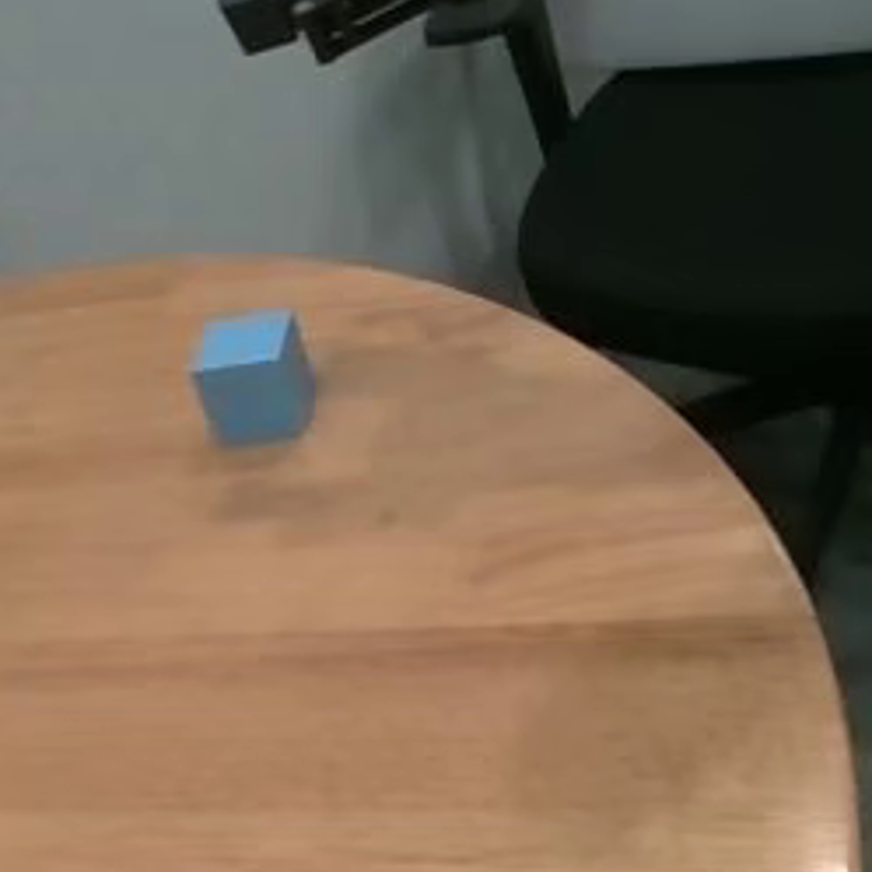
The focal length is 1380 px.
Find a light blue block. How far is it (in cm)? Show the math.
Pixel: (253, 379)
Edge pixels: (234, 319), (274, 438)
Apparent size = sqrt((274 - 234)^2 + (438 - 319)^2) = 126 px
Physical size ≈ 4.1 cm
Distance from the camera = focal length * physical size / apparent size = 1380 * 4.1 / 126 = 44.9 cm
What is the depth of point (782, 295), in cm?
100.7
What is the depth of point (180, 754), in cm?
35.3
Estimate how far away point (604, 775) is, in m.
0.31
